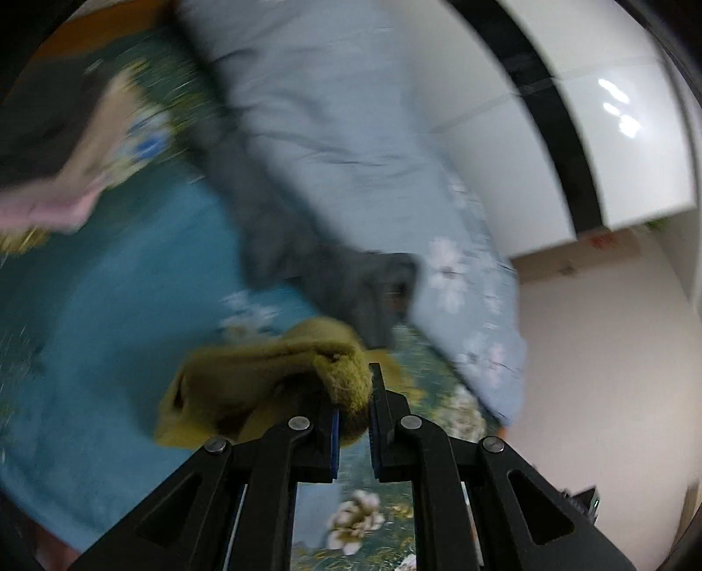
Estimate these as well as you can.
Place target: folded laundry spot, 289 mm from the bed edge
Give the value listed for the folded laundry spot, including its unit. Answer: 289 mm
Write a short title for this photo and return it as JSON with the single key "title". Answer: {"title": "Gripper Holding a Garment Over a Bed"}
From the camera, how far is pixel 453,297? (in meters) Digits only. Answer: 0.737
Which sits further from the lens, the light blue flowered quilt located at 351,132 or the dark grey garment located at 307,246? Answer: light blue flowered quilt
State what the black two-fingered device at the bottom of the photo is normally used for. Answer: Gripping and picking up objects
From this vantage point, how far off is pixel 131,373? (in meters) Digits only. Answer: 0.254
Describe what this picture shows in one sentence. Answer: A black gripper holds an olive-yellow piece of fabric above a bed with blue and floral bedding, with other clothes lying nearby and glossy white cabinets in the background.
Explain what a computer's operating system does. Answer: It manages the computer's hardware and lets other programs run on it.
